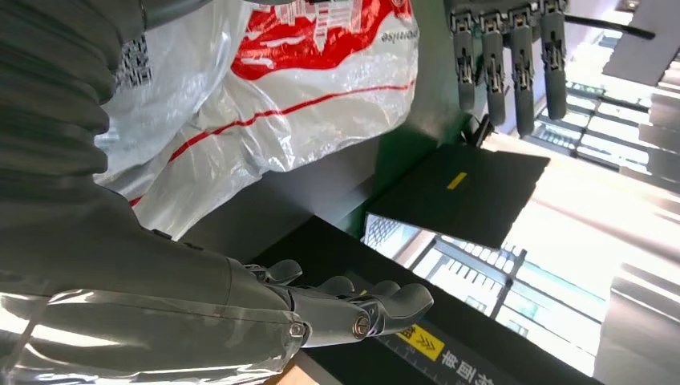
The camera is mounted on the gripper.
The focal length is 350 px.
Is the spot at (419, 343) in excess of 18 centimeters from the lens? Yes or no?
Yes
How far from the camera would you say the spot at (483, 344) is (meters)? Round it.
About 0.32 meters
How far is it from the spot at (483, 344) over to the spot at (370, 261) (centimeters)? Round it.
About 14 centimeters
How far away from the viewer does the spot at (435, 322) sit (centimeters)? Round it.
About 33 centimeters
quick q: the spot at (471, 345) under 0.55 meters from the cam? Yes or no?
Yes
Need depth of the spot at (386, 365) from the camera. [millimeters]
About 298 millimeters
